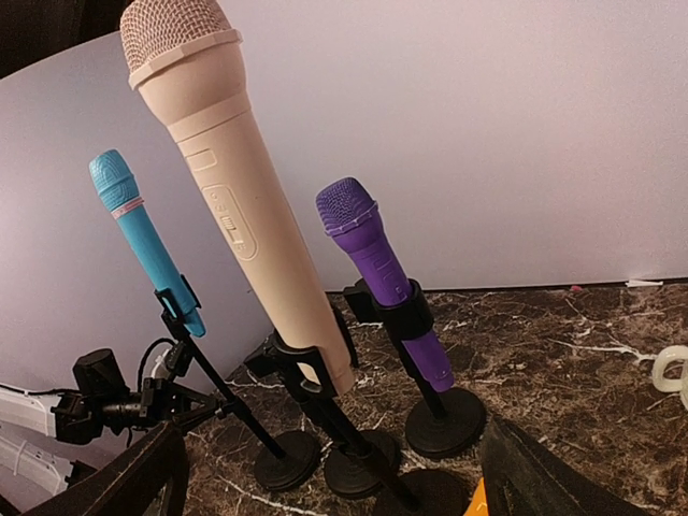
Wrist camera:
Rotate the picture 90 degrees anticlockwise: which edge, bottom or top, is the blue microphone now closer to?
Bottom
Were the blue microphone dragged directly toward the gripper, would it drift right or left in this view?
Right
